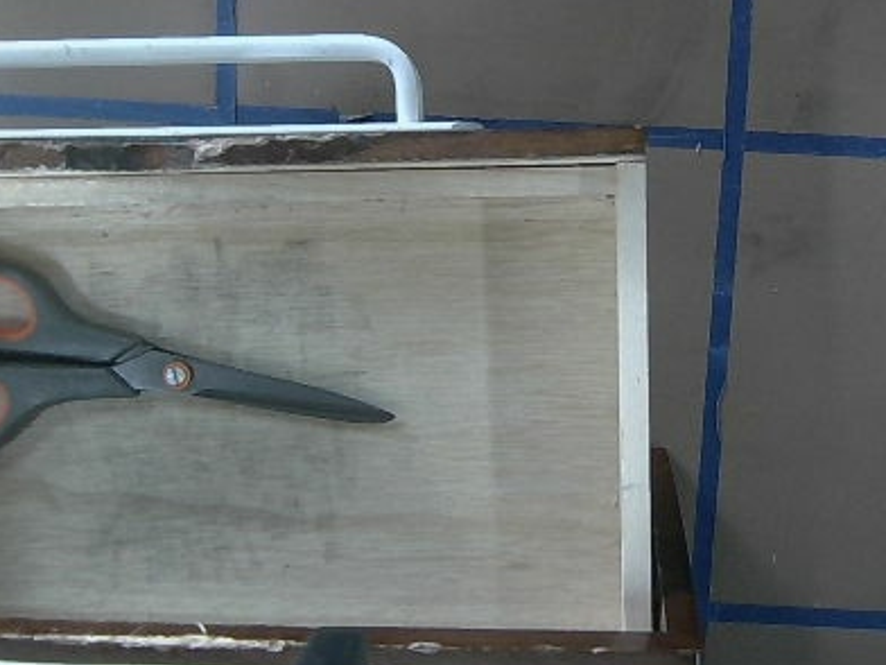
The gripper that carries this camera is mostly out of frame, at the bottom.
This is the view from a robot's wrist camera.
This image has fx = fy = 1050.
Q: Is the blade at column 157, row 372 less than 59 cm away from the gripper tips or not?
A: Yes.
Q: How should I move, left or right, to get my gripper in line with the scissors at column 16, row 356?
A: Left.
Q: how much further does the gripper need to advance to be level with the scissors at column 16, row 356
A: 229 mm.
